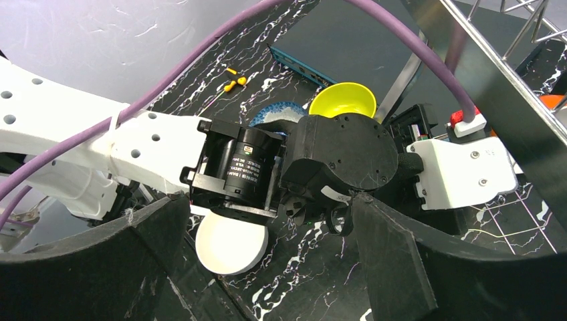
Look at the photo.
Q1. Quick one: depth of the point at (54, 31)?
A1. Approximately 56.5 centimeters.

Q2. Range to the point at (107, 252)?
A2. Approximately 7.9 centimeters.

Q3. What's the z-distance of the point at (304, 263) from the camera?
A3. Approximately 46.4 centimeters.

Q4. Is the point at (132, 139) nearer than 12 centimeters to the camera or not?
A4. No.

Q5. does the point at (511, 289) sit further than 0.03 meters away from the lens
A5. Yes.

